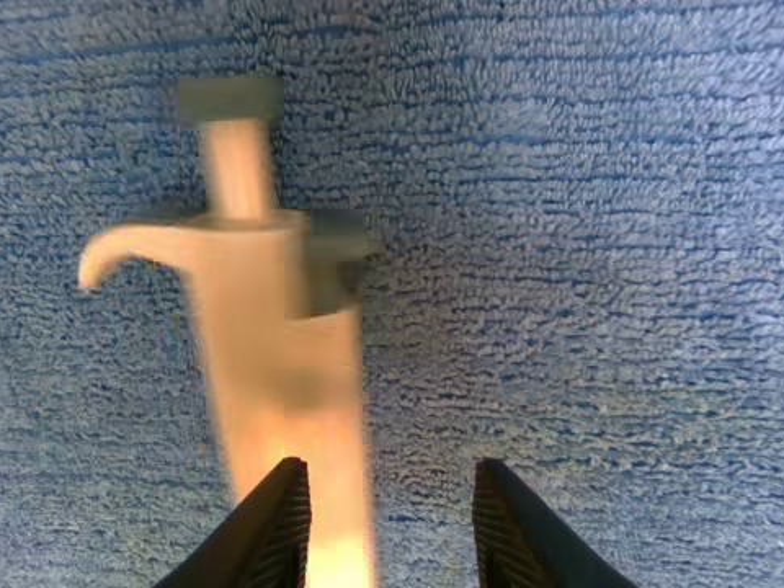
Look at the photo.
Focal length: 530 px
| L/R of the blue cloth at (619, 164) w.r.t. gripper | right |
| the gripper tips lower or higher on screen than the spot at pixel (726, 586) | higher |
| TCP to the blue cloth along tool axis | 4.0 centimetres |
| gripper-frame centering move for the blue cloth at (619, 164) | right by 4.6 centimetres, then up by 5.1 centimetres |
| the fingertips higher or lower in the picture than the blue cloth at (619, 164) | lower |
